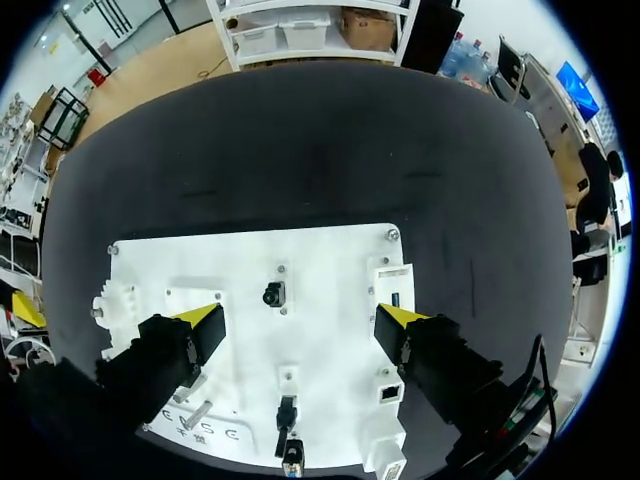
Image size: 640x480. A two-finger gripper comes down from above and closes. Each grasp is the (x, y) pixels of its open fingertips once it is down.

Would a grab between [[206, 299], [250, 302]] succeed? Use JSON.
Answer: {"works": false, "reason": "misses"}

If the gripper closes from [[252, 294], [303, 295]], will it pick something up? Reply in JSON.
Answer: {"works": true}

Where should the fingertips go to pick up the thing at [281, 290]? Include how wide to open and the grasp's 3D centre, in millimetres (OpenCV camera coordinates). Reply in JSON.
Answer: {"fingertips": [[255, 290], [300, 294]], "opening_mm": 33, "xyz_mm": [-21, 41, 143]}

